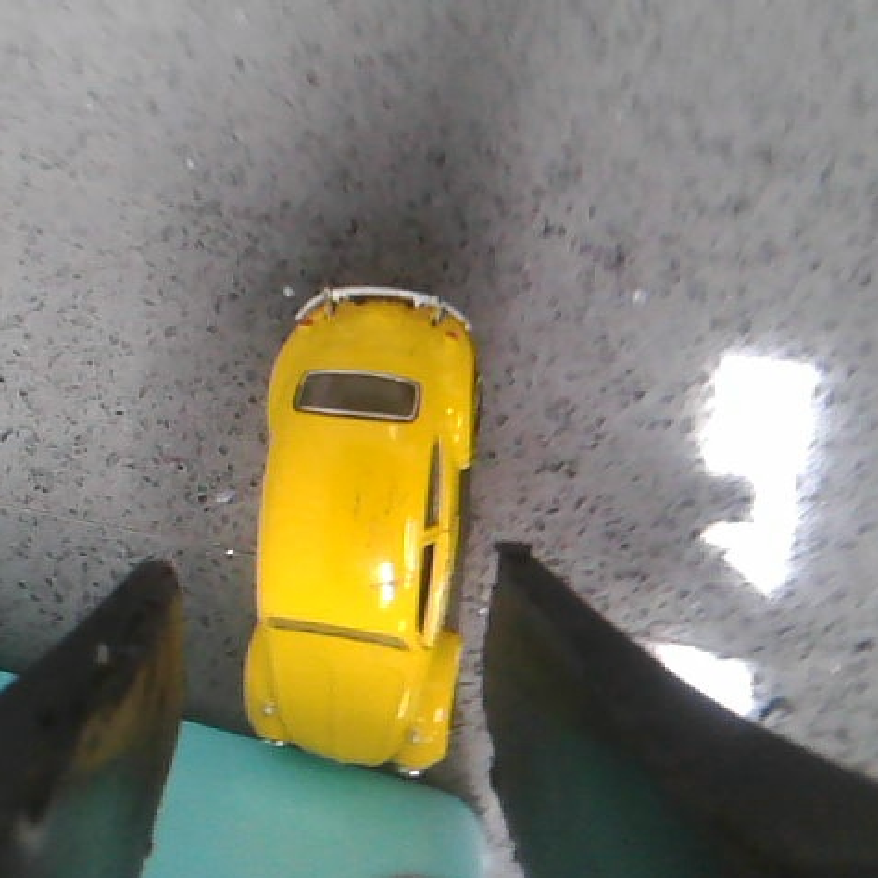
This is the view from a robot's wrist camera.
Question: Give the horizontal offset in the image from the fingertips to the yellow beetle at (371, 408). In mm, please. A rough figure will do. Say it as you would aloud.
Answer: Ten millimetres to the right.

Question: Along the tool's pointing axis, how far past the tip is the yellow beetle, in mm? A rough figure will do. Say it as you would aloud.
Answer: Sixty-three millimetres.

